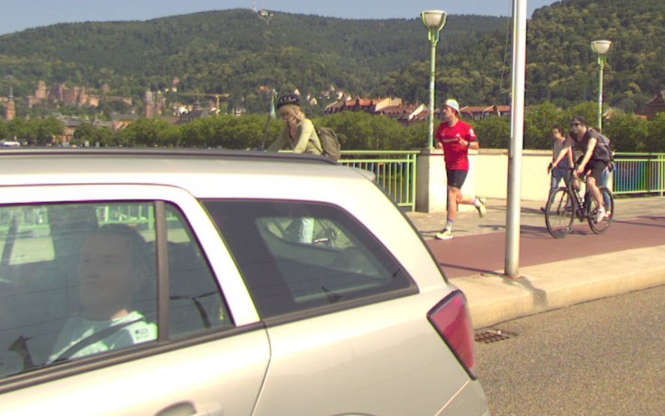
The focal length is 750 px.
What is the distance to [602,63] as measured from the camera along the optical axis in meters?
16.3

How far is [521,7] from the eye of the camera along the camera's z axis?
7399 mm

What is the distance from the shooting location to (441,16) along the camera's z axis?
12941mm

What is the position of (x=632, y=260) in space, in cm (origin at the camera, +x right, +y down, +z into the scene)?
(352, 58, 858)

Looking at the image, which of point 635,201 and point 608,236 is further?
point 635,201

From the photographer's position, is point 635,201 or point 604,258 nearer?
point 604,258

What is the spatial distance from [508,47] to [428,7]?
18.4 ft

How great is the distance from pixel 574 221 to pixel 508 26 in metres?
4.23

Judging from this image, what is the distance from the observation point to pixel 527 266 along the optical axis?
815 centimetres

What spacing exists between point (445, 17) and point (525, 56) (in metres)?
5.98

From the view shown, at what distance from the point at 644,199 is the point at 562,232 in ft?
23.9

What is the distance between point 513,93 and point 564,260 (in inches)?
86.0

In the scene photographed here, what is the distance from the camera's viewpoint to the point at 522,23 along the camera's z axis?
7.43m

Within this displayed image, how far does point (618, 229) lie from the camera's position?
11.3m

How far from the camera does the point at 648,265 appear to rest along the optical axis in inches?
330

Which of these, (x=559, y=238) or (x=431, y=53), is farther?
(x=431, y=53)

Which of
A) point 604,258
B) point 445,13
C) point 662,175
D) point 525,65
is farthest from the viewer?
point 662,175

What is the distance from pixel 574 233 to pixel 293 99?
5.34 metres

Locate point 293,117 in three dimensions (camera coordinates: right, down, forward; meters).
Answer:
(-0.33, -0.86, 7.28)

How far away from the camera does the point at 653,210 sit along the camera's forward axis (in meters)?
14.5

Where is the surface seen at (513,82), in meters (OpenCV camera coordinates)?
(1.86, -1.21, 7.38)

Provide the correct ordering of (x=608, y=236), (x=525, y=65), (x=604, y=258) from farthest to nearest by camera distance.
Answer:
(x=608, y=236) → (x=604, y=258) → (x=525, y=65)

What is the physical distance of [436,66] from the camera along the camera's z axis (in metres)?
13.2
